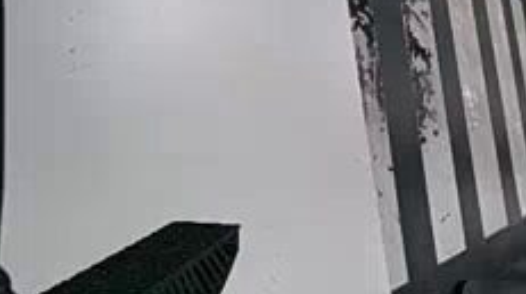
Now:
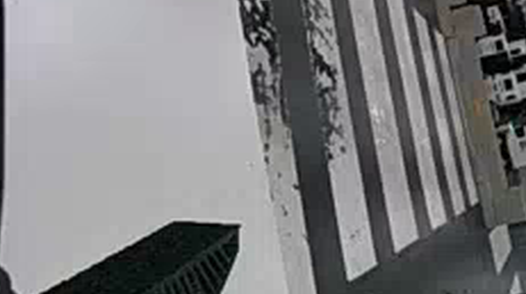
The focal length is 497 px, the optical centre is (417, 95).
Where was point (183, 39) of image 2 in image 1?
[296, 37]
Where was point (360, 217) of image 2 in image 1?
[451, 201]
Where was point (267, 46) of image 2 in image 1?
[365, 30]
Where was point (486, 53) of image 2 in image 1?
out of view
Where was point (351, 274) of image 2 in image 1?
[441, 257]
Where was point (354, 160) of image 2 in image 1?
[446, 144]
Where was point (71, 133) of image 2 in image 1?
[199, 133]
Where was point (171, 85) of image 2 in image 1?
[286, 83]
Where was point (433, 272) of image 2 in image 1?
[522, 259]
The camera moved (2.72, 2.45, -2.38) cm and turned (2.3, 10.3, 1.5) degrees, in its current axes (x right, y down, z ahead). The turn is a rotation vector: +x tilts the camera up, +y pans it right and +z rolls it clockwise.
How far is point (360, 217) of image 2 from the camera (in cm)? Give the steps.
In image 1: (451, 201)
Lens distortion: small
Without the rotation = (451, 201) rotated by (-2.3, -10.3, -1.5) degrees = (364, 223)
Disparity in y = 223 - 217 = 6 px, too small to triangulate
Depth ≈ 278.8 cm
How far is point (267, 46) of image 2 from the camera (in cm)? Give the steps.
In image 1: (365, 30)
Lens distortion: small
Without the rotation = (365, 30) rotated by (-2.3, -10.3, -1.5) degrees = (271, 51)
Disparity in y = 51 - 46 = 5 px, too small to triangulate
Depth ≈ 224.7 cm
